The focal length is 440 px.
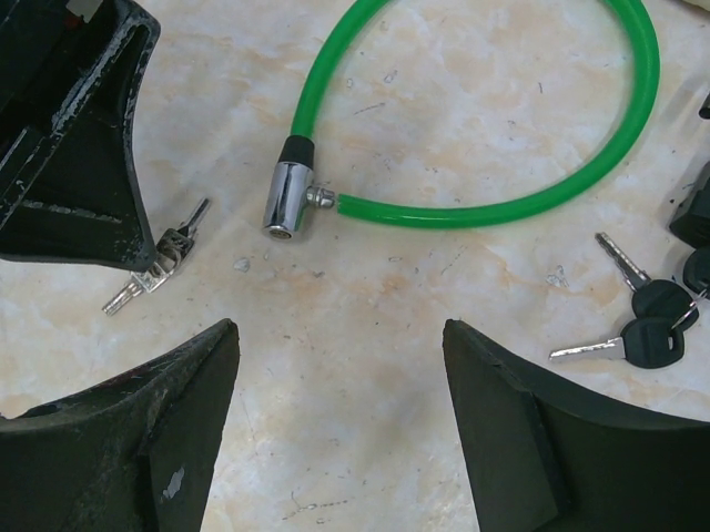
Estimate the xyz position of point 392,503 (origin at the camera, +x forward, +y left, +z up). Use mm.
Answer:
(211, -18, -115)

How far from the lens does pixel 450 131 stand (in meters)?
0.257

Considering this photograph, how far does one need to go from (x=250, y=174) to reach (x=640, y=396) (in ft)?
0.793

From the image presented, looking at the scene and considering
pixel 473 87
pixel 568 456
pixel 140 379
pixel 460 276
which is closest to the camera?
pixel 568 456

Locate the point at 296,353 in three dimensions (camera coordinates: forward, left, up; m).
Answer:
(0.230, 0.031, -0.044)

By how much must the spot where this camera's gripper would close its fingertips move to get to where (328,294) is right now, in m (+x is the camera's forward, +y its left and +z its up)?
(0.088, 0.010, 0.007)

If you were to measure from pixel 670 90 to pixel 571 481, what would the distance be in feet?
0.927

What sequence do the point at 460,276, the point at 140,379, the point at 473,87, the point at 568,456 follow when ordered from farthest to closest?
1. the point at 473,87
2. the point at 460,276
3. the point at 140,379
4. the point at 568,456

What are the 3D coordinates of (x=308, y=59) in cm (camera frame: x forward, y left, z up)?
(27.3, 2.9, 13.3)

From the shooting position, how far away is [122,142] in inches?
6.49

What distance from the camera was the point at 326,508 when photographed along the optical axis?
21.2 cm

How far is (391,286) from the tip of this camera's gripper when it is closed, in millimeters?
91

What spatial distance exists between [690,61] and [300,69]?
0.238 m

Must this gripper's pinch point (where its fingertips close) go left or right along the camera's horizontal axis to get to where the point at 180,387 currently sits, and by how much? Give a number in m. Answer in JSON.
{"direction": "left", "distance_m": 0.036}

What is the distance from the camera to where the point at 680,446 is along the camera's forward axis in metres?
0.047

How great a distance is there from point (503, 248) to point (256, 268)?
0.137m

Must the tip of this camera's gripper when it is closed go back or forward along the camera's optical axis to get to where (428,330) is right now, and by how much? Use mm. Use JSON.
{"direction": "forward", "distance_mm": 81}

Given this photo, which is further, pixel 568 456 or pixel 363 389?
pixel 363 389

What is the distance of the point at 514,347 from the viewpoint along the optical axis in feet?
0.742

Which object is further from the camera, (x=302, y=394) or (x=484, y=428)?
(x=302, y=394)

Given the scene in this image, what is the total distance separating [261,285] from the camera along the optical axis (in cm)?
24.0

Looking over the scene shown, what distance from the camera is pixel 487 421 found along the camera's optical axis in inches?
4.17

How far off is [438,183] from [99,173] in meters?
0.169

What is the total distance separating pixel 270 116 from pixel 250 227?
7.2 cm

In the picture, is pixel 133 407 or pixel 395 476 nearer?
pixel 133 407

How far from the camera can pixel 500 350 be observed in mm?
113

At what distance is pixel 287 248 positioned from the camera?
244mm
